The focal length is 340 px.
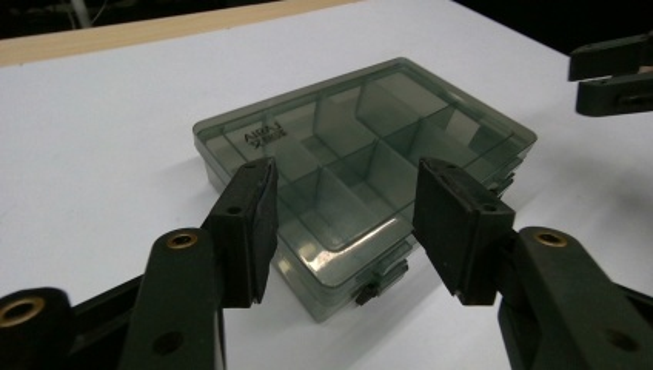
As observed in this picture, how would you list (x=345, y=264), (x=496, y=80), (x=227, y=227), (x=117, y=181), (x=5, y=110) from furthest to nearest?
1. (x=496, y=80)
2. (x=5, y=110)
3. (x=117, y=181)
4. (x=345, y=264)
5. (x=227, y=227)

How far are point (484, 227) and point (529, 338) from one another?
0.92 inches

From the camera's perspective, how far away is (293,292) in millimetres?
187

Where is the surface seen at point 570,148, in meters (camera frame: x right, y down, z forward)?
(0.237, -0.036, 0.322)

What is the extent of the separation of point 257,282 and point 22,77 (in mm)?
332

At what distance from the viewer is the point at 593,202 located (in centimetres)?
27.5

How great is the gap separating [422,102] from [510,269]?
225mm

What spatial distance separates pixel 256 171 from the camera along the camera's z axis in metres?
0.10

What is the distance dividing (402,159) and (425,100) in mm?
91

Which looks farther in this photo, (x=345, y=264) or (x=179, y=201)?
(x=179, y=201)

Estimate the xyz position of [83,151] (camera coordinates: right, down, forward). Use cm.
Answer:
(-17.3, -2.4, 23.6)

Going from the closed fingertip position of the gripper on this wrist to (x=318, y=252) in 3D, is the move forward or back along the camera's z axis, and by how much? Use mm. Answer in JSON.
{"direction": "forward", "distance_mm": 39}

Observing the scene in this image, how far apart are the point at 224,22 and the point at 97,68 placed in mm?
184

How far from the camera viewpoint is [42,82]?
0.920ft

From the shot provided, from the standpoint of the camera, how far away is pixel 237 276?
7.9 centimetres

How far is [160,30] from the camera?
400 millimetres

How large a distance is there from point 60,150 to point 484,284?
278 millimetres

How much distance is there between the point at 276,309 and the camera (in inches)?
7.15

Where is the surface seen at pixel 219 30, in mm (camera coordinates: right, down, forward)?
(-135, -195, 417)

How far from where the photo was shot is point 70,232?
0.638ft

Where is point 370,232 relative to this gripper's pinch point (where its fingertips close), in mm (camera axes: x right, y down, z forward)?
(12, 15, 51)

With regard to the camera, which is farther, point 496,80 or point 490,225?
point 496,80

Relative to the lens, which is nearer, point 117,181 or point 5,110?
point 117,181

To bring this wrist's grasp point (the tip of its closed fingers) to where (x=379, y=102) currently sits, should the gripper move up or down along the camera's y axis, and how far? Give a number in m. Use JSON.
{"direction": "up", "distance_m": 0.075}

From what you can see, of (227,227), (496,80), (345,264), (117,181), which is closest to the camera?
(227,227)

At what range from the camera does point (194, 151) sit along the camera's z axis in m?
0.25

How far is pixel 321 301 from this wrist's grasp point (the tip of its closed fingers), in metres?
0.06
